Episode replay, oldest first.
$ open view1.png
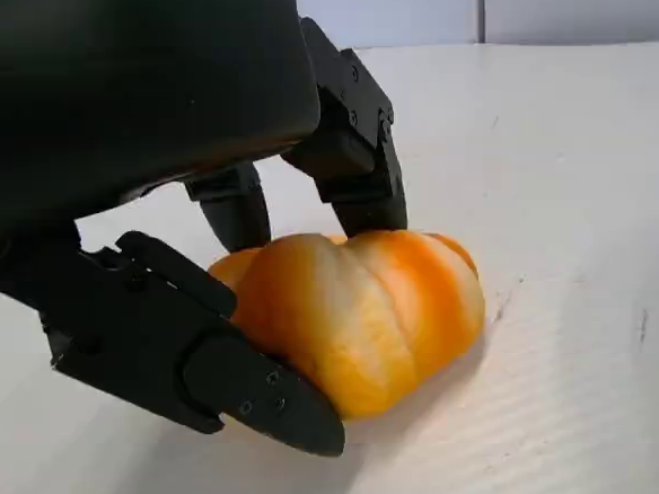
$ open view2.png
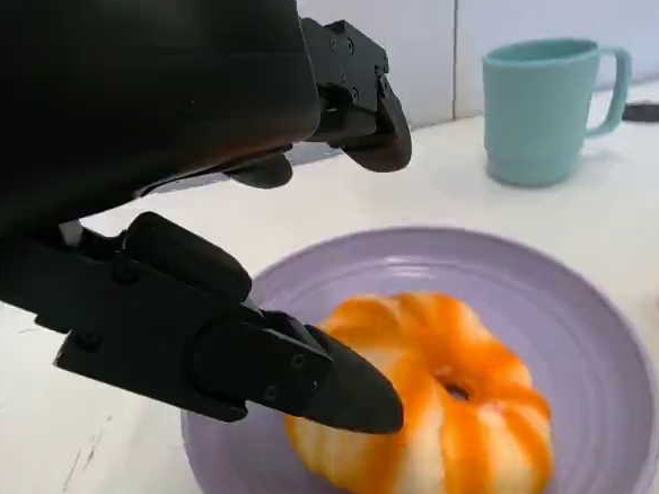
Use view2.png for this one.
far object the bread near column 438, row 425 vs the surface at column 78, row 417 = surface at column 78, row 417
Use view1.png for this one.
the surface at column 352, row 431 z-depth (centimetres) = 14.8
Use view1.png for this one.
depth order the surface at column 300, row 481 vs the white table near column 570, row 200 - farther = white table near column 570, row 200
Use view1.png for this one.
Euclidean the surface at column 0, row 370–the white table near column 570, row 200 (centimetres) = 28.7
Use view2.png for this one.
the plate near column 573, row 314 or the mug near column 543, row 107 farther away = mug
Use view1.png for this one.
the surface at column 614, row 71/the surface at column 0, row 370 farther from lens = surface at column 614, row 71
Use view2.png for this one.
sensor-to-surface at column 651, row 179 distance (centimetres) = 35.0
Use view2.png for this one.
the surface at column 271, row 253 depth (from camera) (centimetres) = 34.1
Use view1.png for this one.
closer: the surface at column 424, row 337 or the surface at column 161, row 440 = surface at column 424, row 337
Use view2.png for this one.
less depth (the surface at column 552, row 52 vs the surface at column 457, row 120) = surface at column 552, row 52
